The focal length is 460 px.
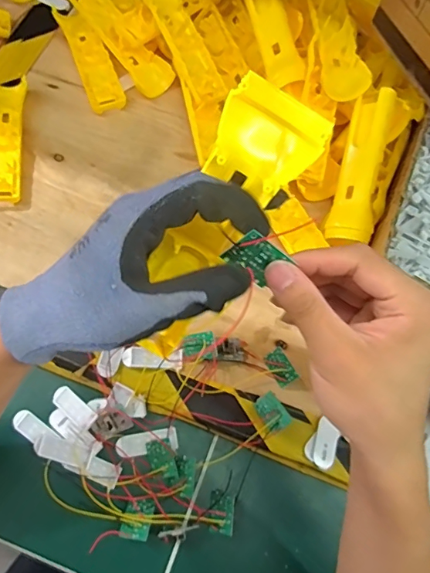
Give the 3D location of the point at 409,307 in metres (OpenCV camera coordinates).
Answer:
(0.097, 0.011, 0.238)

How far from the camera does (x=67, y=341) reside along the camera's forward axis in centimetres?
24.3

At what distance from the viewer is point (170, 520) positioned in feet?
1.307

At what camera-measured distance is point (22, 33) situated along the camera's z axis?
588 mm

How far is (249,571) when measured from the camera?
412 millimetres

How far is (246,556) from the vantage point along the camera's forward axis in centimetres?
41.5

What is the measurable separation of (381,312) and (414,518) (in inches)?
4.79

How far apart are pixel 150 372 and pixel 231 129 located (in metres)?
0.259

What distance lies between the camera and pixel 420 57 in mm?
497

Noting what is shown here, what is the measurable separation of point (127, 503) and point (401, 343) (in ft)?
0.993

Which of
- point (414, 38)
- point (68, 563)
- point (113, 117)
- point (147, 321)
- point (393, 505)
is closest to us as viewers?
point (147, 321)

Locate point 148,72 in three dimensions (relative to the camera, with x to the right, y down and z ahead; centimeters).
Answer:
(-8.4, -26.4, 57.4)

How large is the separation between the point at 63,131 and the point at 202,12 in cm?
24.9

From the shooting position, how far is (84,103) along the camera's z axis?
1.820ft

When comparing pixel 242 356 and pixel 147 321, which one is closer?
pixel 147 321

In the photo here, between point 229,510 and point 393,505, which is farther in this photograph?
point 229,510

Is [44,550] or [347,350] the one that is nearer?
[347,350]

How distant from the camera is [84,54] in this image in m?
0.570

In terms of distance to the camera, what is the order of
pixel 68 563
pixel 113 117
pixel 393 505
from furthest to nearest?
pixel 113 117
pixel 68 563
pixel 393 505

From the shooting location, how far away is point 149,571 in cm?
40.0

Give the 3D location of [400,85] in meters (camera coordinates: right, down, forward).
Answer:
(0.218, -0.238, 0.570)

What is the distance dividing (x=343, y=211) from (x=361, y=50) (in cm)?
28.8

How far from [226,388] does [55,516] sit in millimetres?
201
